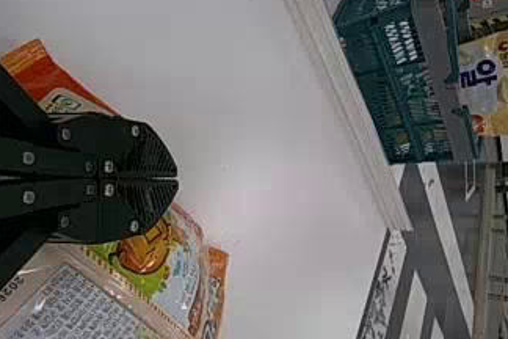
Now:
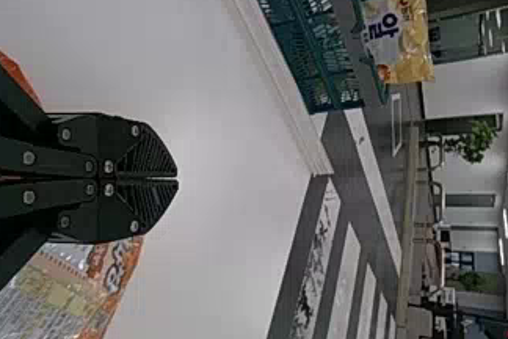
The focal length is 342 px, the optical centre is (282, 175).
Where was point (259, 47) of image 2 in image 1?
[341, 97]
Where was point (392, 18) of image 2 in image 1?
[489, 64]
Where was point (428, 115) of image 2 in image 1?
[507, 157]
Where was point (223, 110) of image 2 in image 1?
[301, 164]
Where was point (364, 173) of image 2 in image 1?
[433, 218]
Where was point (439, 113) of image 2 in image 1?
out of view
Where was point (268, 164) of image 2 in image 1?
[344, 220]
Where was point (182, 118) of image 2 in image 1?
[260, 174]
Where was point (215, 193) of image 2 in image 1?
[288, 255]
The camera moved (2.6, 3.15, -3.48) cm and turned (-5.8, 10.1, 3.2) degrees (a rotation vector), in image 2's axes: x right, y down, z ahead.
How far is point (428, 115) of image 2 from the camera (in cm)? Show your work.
In image 1: (507, 157)
Lens distortion: small
Without the rotation = (507, 157) rotated by (5.8, -10.1, -3.2) degrees = (429, 115)
Disparity in x = 429 - 428 = 1 px, too small to triangulate
Depth ~ 995.4 cm
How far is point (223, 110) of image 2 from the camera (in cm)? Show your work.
In image 1: (301, 164)
Lens distortion: small
Without the rotation = (301, 164) rotated by (5.8, -10.1, -3.2) degrees = (239, 130)
Disparity in y = 130 - 110 = 20 px
Pixels from centre = 130 - 175 = -45 px
Depth = (focal length * move down - pixels from centre * move ahead) / disparity = (342 * 3.15 - (-45) * (-3.48)) / 20 = (1077.3 - 156.6) / 20 = 920.7 / 20 = 46.0 cm
